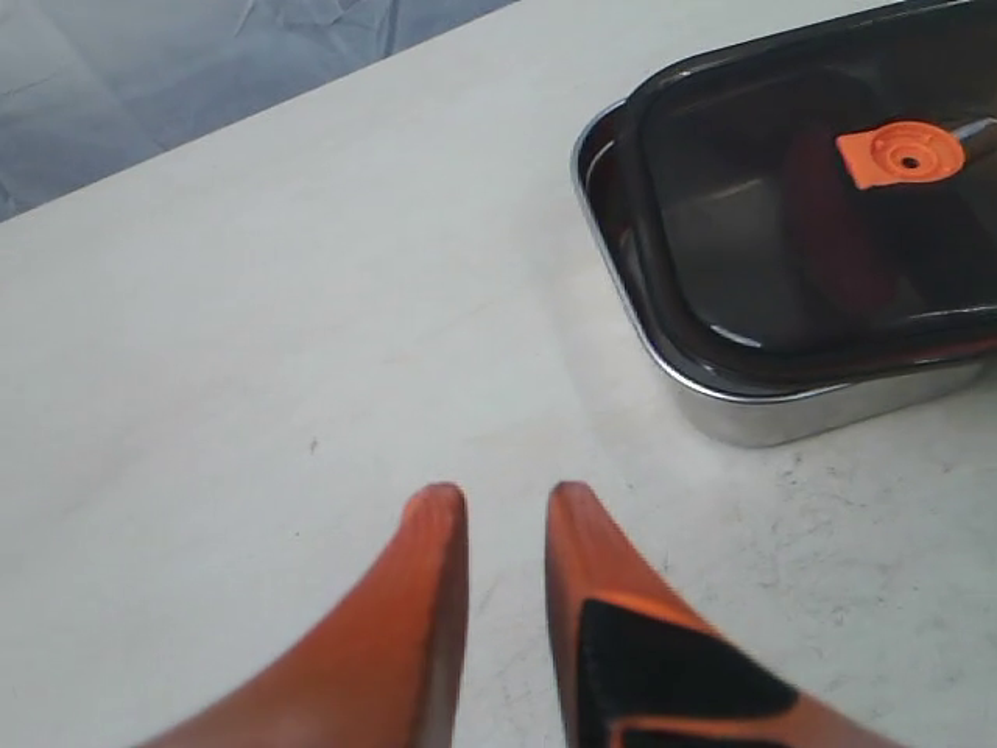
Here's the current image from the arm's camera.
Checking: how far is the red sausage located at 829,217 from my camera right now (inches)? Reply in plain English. The distance between the lens and the red sausage located at 829,217 is 9.9 in.
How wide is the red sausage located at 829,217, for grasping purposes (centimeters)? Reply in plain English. The width across the red sausage located at 829,217 works out to 2.3 cm.
